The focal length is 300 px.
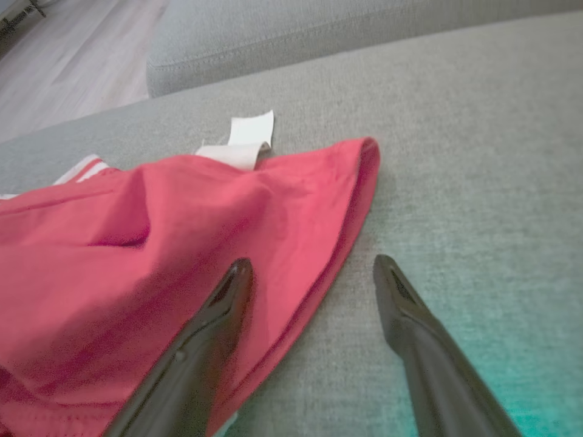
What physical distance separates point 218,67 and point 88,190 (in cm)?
27.9

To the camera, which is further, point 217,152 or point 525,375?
point 217,152

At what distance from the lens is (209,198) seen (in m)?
0.109

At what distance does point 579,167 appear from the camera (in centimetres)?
10.3

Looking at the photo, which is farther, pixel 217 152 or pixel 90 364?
pixel 217 152

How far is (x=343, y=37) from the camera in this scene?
1.074 ft

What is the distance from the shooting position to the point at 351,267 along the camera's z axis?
103mm

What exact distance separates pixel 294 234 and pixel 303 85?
0.119 m

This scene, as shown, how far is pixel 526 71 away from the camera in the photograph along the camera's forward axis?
147mm

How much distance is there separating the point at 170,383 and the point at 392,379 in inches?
2.27

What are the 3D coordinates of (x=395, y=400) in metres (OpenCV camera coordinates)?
(0.028, 0.050, 0.076)

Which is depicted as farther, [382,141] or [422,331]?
[382,141]

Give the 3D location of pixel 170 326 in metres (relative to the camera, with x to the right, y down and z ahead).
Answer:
(-0.038, 0.034, 0.094)

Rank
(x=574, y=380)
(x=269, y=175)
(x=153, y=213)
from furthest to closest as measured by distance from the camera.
(x=269, y=175) > (x=153, y=213) > (x=574, y=380)

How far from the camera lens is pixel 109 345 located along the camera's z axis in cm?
8.9

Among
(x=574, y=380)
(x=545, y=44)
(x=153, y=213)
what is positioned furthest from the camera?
(x=545, y=44)

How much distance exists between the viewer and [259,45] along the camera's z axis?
1.135 feet

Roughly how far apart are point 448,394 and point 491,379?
0.028 m

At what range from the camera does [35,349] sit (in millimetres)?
80

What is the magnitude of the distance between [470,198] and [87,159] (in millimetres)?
192

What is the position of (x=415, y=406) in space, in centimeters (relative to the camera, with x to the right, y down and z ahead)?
(2.9, 4.4, 6.4)

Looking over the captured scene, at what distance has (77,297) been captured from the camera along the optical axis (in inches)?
3.51

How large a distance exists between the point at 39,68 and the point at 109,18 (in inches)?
18.50
